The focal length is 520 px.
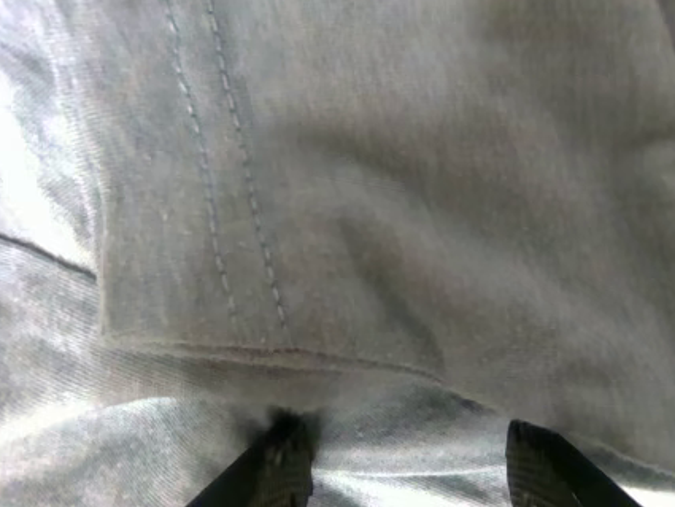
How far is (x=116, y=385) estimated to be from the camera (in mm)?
92

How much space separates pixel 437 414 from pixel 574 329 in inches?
1.12

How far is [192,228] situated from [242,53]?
0.03 metres

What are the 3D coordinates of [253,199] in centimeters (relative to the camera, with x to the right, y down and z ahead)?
(-1.3, -0.8, 8.3)

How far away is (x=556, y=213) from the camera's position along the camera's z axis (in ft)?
0.26

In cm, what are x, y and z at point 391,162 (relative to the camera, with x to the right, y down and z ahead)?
(0.9, -1.4, 8.0)

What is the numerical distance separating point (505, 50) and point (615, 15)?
1.7 centimetres

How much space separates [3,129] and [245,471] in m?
0.06

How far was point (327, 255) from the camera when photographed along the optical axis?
0.08 m

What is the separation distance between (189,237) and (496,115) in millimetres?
52

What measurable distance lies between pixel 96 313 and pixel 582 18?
8.9cm

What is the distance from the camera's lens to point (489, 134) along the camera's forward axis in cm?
7.7

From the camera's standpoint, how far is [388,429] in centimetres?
9.2

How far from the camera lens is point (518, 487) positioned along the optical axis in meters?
0.08

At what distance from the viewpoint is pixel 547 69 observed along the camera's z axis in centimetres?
7.5

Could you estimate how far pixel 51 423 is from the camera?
0.10 meters

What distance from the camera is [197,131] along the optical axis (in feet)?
0.27

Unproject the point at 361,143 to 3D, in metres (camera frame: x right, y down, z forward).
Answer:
(0.004, -0.017, 0.080)
